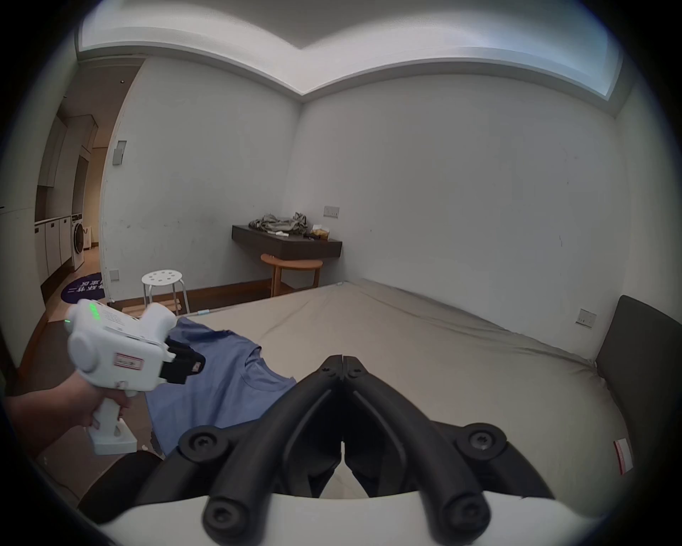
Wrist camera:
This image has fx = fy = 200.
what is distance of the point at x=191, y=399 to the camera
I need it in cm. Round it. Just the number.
33
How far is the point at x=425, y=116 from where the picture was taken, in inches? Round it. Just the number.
45
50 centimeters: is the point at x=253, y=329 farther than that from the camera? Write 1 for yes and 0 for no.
1
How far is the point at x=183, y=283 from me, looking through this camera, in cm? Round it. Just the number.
108
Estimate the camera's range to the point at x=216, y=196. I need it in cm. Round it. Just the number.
161
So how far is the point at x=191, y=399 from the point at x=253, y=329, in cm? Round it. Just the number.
37
